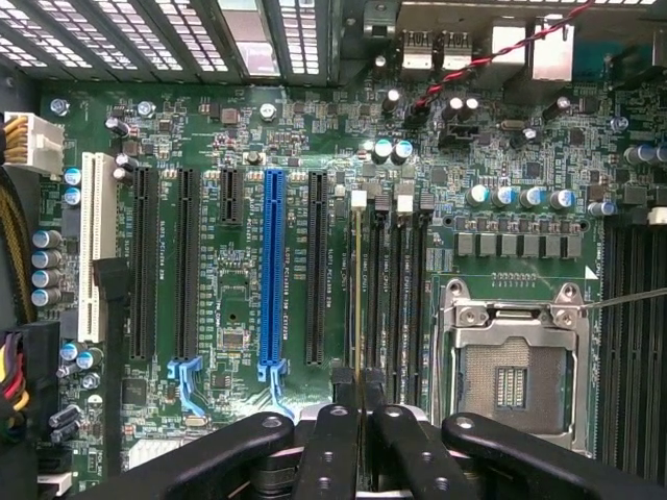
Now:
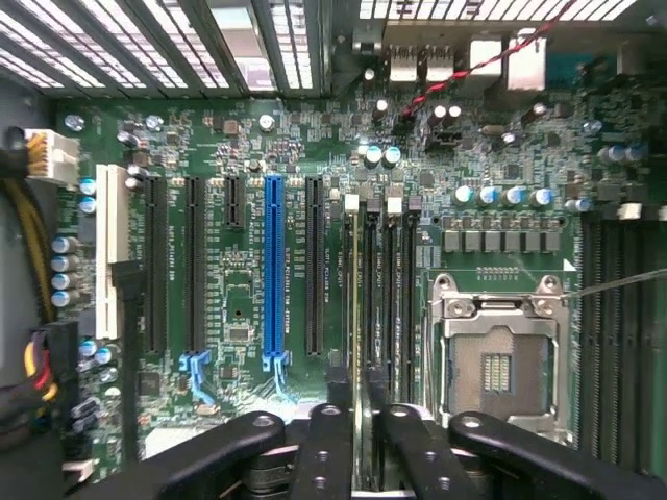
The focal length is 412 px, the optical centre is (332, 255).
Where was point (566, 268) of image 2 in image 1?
[587, 276]
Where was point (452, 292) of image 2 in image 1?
[465, 299]
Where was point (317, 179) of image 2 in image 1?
[321, 174]
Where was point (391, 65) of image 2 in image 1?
[404, 51]
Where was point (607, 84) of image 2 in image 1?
[636, 78]
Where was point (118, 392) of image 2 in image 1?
[100, 399]
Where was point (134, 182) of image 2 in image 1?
[123, 173]
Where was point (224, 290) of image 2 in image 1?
[218, 291]
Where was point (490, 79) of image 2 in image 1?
[513, 68]
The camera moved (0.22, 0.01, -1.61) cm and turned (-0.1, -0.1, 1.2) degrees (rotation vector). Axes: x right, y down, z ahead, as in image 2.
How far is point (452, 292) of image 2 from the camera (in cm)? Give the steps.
Same point in image 1: (465, 299)
Lens distortion: small
With the camera's turn undone = (465, 299) rotated by (0.1, 0.1, -1.2) degrees = (467, 295)
Shift in x = 467 - 452 = 15 px
Pixels from centre = 467 - 332 = 135 px
Depth = (focal length · move right - pixels from centre · move ahead) / shift = (412 · 0.22 - 135 · (-1.61)) / 15 = (90.64 - (-217.35)) / 15 = 307.99 / 15 = 20.5 cm
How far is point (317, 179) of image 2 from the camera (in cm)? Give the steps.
Same point in image 1: (321, 174)
Lens distortion: small
With the camera's turn undone = (321, 174) rotated by (0.1, 0.1, -1.2) degrees = (320, 173)
Shift in y = 173 - 179 = -6 px, too small to triangulate
Depth ≈ 20.5 cm
